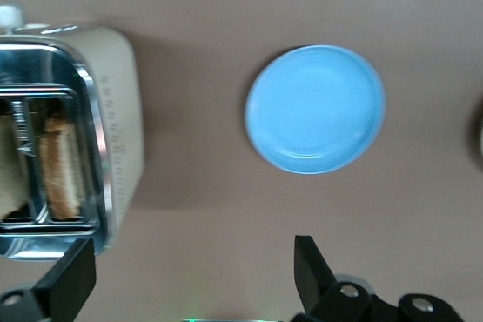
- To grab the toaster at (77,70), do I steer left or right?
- Easy: left.
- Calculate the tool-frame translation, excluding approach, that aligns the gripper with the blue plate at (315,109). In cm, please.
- It's 15.5 centimetres to the right and 4.3 centimetres up in the gripper's frame.
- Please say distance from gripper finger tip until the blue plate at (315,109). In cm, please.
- Close to 38.4 centimetres.
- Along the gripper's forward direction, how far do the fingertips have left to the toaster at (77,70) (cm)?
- Approx. 15.3 centimetres.
